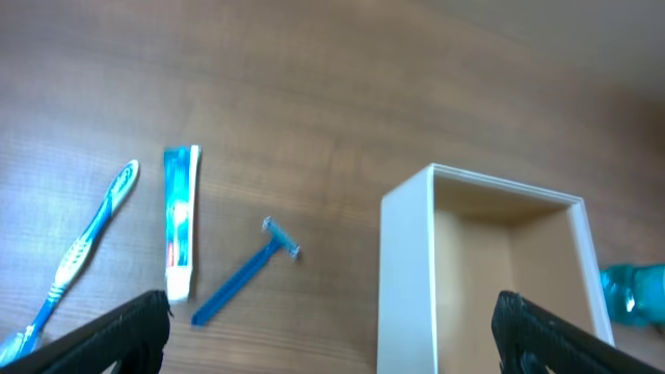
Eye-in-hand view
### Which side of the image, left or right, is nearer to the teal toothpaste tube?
left

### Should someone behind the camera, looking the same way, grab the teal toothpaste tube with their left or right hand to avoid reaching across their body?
left

